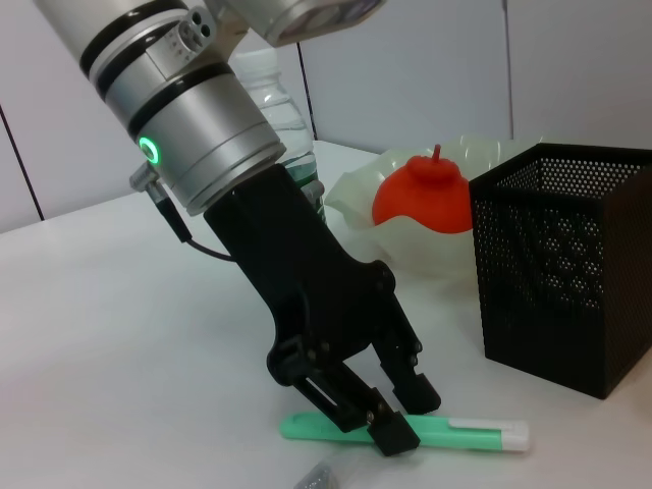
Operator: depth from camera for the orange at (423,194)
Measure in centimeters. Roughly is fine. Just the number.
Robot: 49
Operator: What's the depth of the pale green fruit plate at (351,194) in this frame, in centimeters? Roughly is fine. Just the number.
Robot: 54
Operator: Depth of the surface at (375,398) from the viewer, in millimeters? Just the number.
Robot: 281
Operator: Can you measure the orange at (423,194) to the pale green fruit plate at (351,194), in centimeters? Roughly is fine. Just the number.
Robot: 8
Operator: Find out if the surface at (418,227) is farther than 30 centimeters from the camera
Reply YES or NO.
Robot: YES
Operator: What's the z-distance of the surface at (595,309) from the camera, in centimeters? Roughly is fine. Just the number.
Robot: 30
